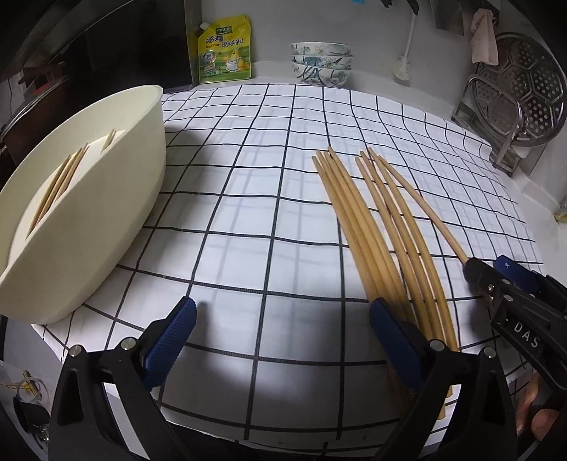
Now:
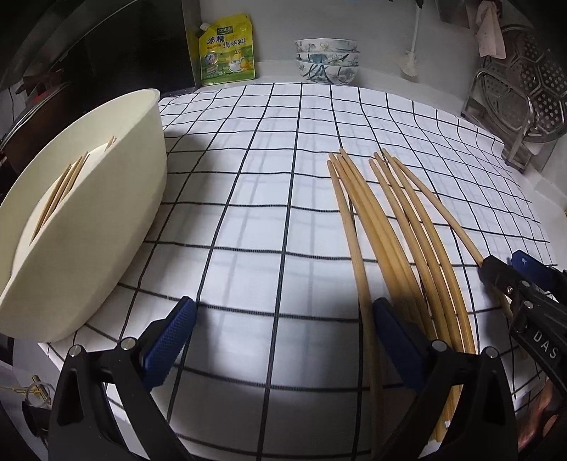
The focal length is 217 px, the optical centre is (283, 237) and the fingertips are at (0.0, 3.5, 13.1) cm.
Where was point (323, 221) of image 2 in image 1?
[310, 211]
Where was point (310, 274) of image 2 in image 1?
[296, 258]
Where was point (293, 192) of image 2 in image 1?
[283, 185]
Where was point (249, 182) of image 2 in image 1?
[242, 174]
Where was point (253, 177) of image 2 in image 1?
[246, 170]
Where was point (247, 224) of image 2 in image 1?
[240, 212]
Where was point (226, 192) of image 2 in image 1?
[221, 183]
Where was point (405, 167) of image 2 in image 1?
[390, 165]
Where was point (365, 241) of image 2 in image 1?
[348, 230]
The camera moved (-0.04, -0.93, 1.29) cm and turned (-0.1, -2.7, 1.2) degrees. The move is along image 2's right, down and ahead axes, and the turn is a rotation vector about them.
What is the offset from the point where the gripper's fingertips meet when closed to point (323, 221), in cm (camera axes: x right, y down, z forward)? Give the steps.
Same point in image 1: (310, 211)
Lens distortion: small
Without the rotation = (310, 211) rotated by (0.1, 2.7, -1.2) degrees = (320, 210)
Shift in y = 210 - 221 = -11 px
Pixels from centre = 210 - 237 = -27 px
Depth = (focal length · move down - pixels from centre · move ahead) / shift = (217 · (-0.93) - (-27) · 1.29) / (-11) = (-201.81 - (-34.83)) / (-11) = -166.98 / (-11) = 15.2 cm
Right of the camera = (x - centre x) · depth / focal length = (323 - 283) · 15.2 / 217 = 2.8 cm
Down from the camera = (y - centre y) · depth / focal length = (221 - 237) · 15.2 / 217 = -1.1 cm
From the fingertips = (right, down, depth) - fingertips = (2.8, -1.1, 15.2) - (0.0, 3.5, 13.1) = (2.8, -4.6, 2.1) cm
Between the fingers? no
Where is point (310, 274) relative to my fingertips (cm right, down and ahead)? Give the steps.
Same point in image 1: (296, 258)
Lens distortion: small
Without the rotation = (296, 258) rotated by (0.1, 2.7, -1.2) degrees = (307, 257)
Shift in y = 257 - 274 = -17 px
Pixels from centre = 257 - 237 = 20 px
Depth = (focal length · move down - pixels from centre · move ahead) / shift = (217 · (-0.93) - 20 · 1.29) / (-17) = (-201.81 - 25.8) / (-17) = -227.61 / (-17) = 13.4 cm
Right of the camera = (x - centre x) · depth / focal length = (310 - 283) · 13.4 / 217 = 1.7 cm
Down from the camera = (y - centre y) · depth / focal length = (274 - 237) · 13.4 / 217 = 2.3 cm
From the fingertips = (right, down, depth) - fingertips = (1.7, 2.3, 13.4) - (0.0, 3.5, 13.1) = (1.7, -1.2, 0.3) cm
Between the fingers? maybe
